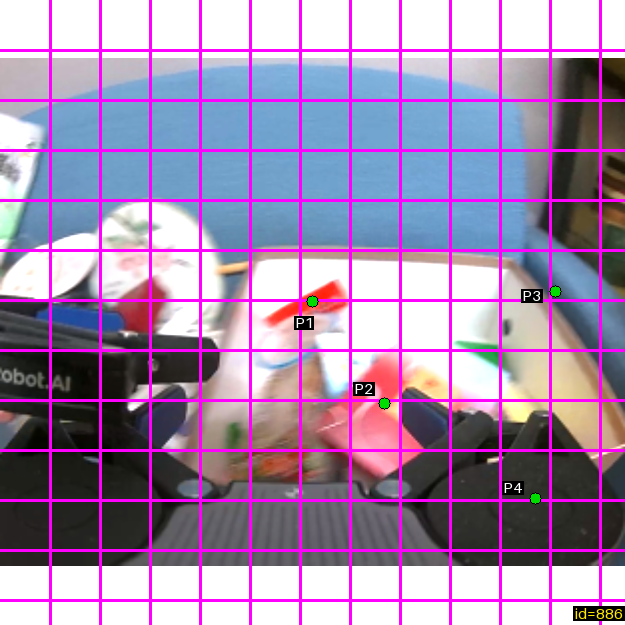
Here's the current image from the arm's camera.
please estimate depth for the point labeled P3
Its depth is about 31.3 cm.

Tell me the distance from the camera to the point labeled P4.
Estimated at 4.8 cm.

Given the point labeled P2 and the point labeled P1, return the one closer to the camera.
The point labeled P2 is closer.

